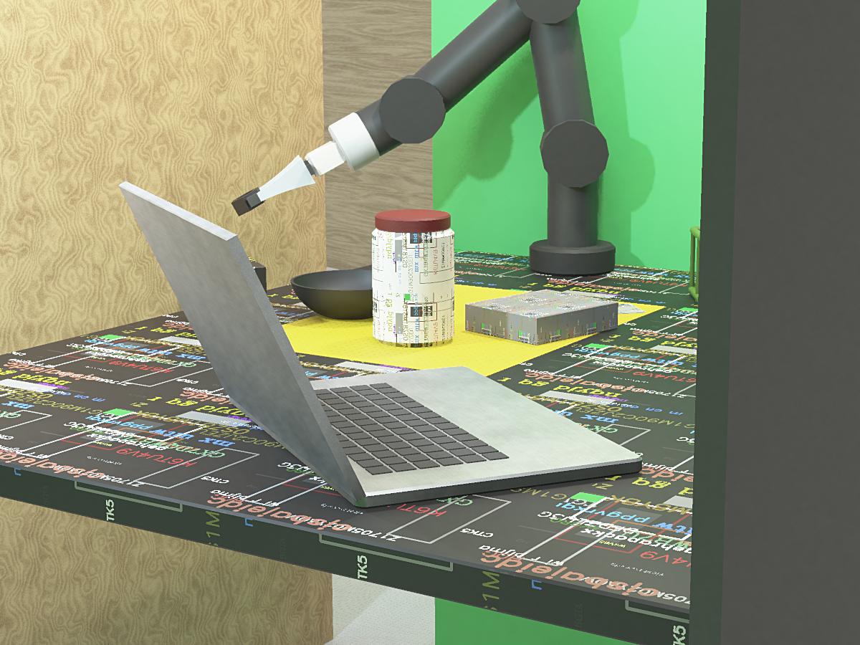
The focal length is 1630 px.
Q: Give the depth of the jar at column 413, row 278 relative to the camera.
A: approximately 5.4 ft
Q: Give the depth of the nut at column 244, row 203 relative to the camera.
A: approximately 7.0 ft
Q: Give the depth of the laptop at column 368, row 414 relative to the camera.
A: approximately 4.5 ft
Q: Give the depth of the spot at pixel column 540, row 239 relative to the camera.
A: approximately 7.4 ft
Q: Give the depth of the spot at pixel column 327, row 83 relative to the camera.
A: approximately 19.6 ft
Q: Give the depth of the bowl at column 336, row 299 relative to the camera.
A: approximately 5.9 ft
